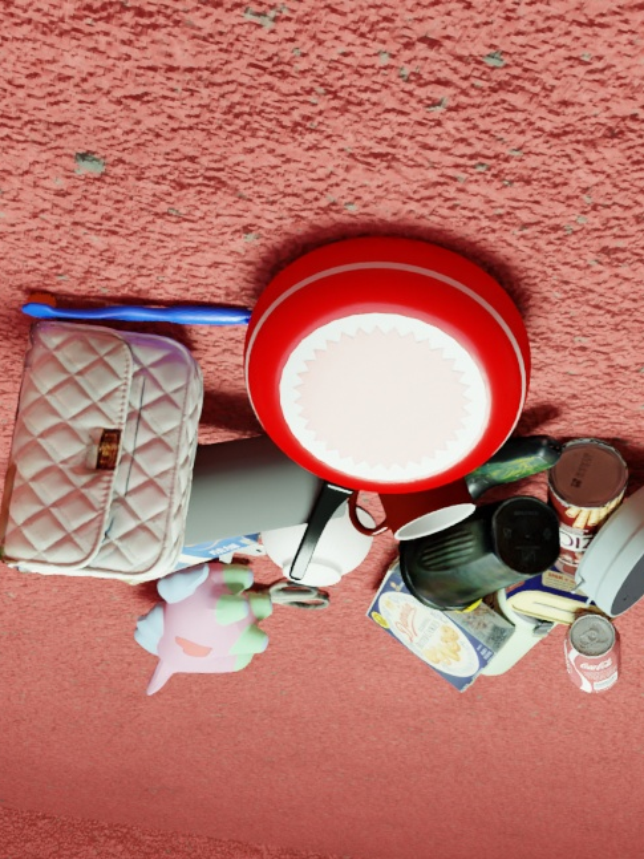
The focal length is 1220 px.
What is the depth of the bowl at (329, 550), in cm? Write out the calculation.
Edge pixels: (267, 557), (373, 519)
True size across the line of sight ≈ 11.3 cm
Size in pixels = √((373 − 267)² + (557 − 519)²) = 113 px
Distance from the camera = focal length × true size ÷ size in pixels = 1220 × 11.3 ÷ 113 = 122.0 cm
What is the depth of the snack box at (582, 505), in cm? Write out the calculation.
Edge pixels: (625, 460), (555, 565)
True size across the line of sight ≈ 11.3 cm
Size in pixels = √((625 − 555)² + (565 − 460)²) = 126 px
Distance from the camera = focal length × true size ÷ size in pixels = 1220 × 11.3 ÷ 126 = 109.4 cm
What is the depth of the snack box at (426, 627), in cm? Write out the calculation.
Edge pixels: (383, 577), (489, 662)
True size across the line of sight ≈ 14.8 cm
Size in pixels = √((489 − 383)² + (662 − 577)²) = 136 px
Distance from the camera = focal length × true size ÷ size in pixels = 1220 × 14.8 ÷ 136 = 132.8 cm
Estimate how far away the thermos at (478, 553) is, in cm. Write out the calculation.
Edge pixels: (406, 587), (558, 517)
True size across the line of sight ≈ 15.6 cm
Size in pixels = √((558 − 406)² + (587 − 517)²) = 167 px
Distance from the camera = focal length × true size ÷ size in pixels = 1220 × 15.6 ÷ 167 = 114.0 cm
